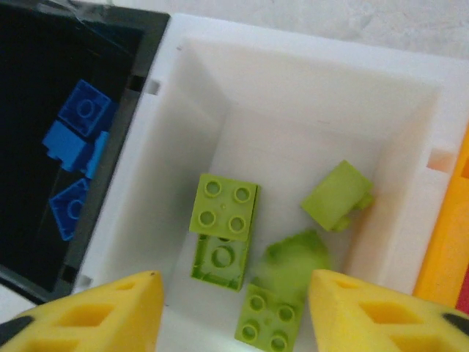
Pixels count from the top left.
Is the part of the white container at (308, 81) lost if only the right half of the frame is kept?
no
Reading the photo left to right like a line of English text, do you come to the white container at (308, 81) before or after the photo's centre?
after
